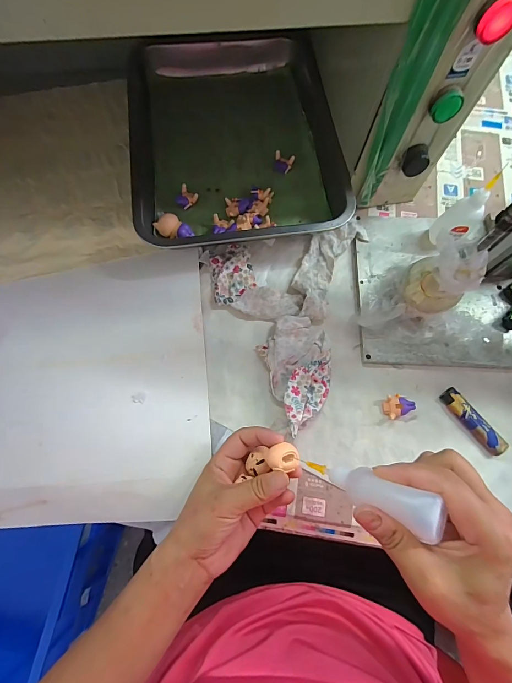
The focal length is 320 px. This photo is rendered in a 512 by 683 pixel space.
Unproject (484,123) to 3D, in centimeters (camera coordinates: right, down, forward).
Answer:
(35.3, -33.7, 50.0)

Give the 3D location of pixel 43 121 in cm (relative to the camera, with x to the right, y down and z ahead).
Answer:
(-30.9, -32.0, 47.0)

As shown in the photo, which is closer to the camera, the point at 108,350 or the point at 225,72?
the point at 108,350

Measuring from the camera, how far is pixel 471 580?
19.9 centimetres

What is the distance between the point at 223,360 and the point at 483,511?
0.871 ft

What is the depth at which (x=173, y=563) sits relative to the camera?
26.7cm

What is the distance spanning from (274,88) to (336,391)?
466 mm

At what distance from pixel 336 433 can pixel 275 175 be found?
1.139ft

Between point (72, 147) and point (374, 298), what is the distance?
1.514 feet

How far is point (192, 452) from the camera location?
0.345 meters

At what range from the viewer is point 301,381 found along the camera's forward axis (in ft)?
1.184

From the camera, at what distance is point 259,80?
0.503 metres

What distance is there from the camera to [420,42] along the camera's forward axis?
0.863 feet

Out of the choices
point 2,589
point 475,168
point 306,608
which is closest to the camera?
point 306,608

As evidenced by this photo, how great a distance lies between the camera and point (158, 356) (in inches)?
14.83

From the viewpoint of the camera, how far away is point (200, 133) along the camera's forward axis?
1.576 ft

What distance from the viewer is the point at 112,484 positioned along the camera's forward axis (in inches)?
13.33

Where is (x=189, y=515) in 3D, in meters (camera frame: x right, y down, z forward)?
(-0.057, 0.148, 0.274)

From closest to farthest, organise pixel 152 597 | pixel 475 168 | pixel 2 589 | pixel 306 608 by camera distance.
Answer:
pixel 152 597 → pixel 306 608 → pixel 475 168 → pixel 2 589

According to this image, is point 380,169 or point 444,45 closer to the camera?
point 444,45

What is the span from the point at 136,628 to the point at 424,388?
359 mm

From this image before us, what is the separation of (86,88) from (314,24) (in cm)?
35.9

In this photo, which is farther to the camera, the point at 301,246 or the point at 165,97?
the point at 165,97
